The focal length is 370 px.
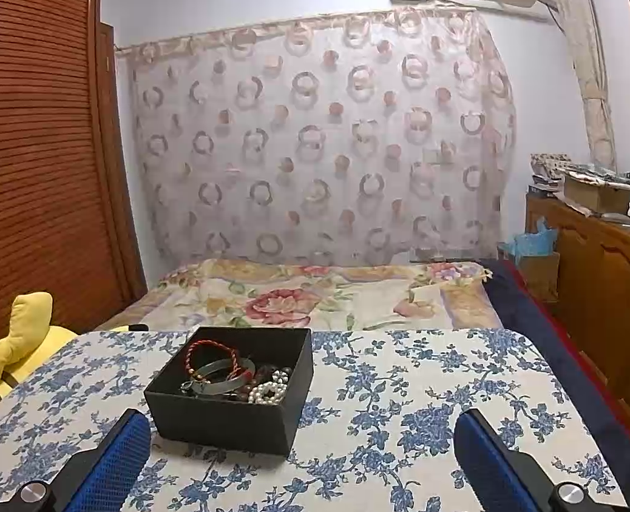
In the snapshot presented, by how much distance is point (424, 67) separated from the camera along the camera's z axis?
1911 mm

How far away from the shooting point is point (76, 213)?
1119mm

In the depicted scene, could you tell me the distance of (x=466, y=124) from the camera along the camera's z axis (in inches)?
76.54

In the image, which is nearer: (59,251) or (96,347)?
(96,347)

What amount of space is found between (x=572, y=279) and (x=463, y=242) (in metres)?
0.76

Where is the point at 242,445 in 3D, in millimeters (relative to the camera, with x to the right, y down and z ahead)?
(-61, 158, 282)

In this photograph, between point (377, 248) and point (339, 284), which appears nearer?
point (339, 284)

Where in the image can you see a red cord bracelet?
(213, 354)

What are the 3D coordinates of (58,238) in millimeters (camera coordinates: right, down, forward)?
(-836, -89, 1021)

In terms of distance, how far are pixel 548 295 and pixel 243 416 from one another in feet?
6.18

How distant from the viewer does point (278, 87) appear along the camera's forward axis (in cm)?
204.1

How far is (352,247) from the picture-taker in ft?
7.43

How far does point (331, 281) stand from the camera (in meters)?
1.43

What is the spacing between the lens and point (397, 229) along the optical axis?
7.223 ft

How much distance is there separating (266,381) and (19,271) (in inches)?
36.92

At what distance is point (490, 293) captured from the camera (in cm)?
121.5

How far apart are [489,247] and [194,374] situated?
7.034 ft

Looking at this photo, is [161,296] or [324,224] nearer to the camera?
[161,296]
